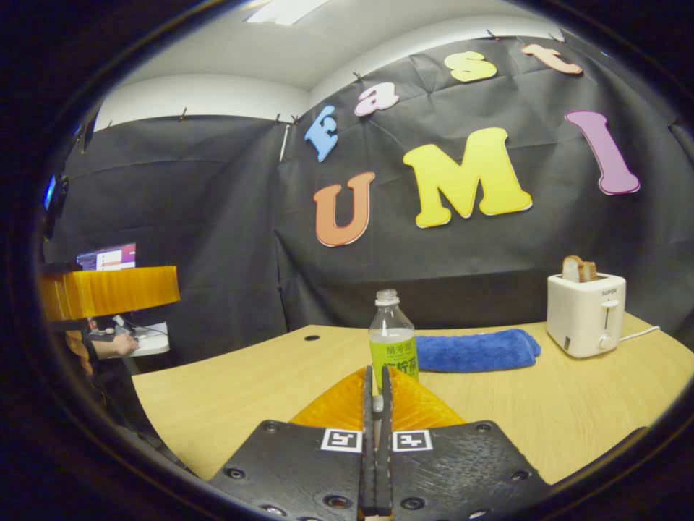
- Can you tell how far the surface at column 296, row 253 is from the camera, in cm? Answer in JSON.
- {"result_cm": 105.1}
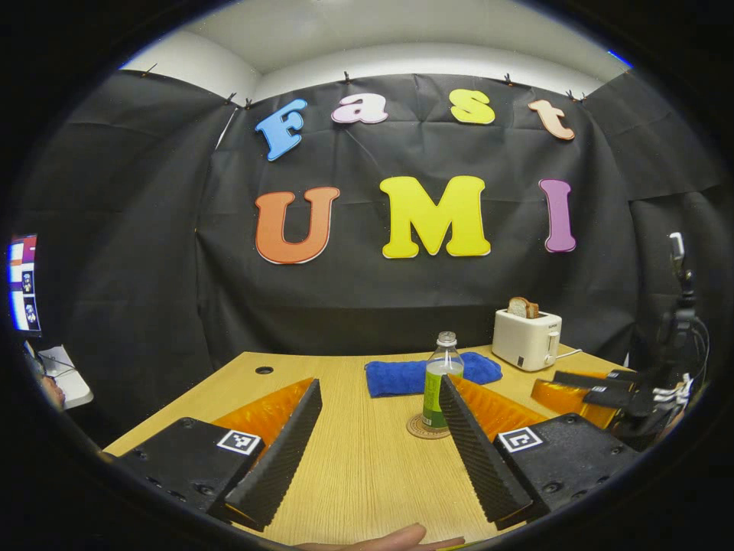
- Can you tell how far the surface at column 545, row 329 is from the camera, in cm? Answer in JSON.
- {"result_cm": 44.5}
